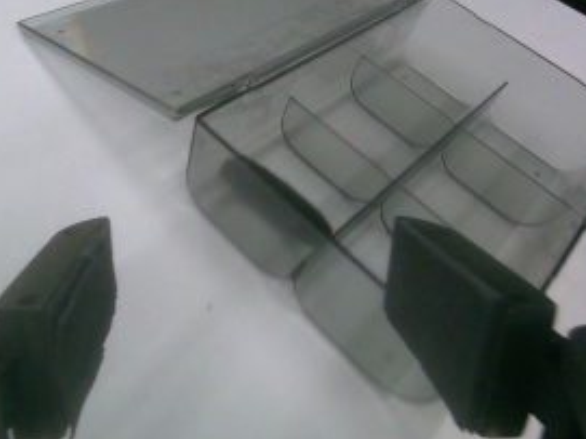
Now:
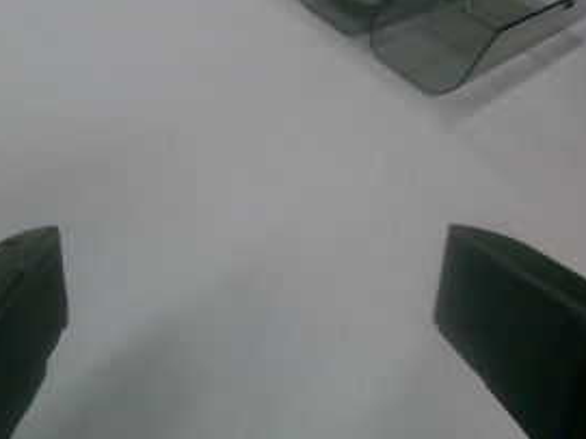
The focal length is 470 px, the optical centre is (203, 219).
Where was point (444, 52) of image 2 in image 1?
[403, 359]
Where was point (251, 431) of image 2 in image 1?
out of view
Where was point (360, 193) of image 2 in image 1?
out of view
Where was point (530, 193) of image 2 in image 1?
out of view
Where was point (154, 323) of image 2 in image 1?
out of view
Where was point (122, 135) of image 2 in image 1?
out of view
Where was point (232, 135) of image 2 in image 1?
out of view
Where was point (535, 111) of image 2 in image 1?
hidden
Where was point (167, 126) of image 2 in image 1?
out of view
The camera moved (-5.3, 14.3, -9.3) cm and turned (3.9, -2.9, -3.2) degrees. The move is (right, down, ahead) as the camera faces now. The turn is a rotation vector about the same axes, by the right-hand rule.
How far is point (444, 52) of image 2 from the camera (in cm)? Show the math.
Same point in image 1: (403, 359)
Lens distortion: small
Without the rotation = (403, 359) rotated by (-3.9, 2.9, 3.2) degrees = (428, 411)
Parallax in y = 411 - 52 = 359 px
Pixels from centre = 411 - 219 = 192 px
Depth = (focal length * move down - pixels from centre * move ahead) / parallax = (470 * 14.3 - 192 * (-9.3)) / 359 = (6721 - (-1785.6)) / 359 = 8506.6 / 359 = 23.7 cm
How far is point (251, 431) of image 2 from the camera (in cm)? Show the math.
Same point in image 1: out of view, so can't triangulate
Depth ≈ 13.0 cm
